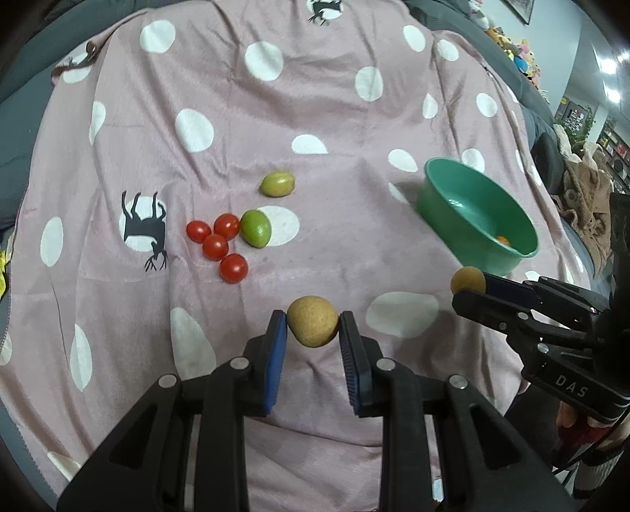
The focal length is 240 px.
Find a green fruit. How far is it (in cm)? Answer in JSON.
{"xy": [256, 228], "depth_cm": 25.1}
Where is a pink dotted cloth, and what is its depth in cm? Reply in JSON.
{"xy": [335, 117], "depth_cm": 38.7}
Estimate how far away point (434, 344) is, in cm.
19.0
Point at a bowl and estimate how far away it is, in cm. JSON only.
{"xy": [478, 214], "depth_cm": 36.1}
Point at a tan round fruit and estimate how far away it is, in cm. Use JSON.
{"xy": [312, 321], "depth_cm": 11.1}
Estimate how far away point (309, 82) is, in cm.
32.7
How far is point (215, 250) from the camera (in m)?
0.235
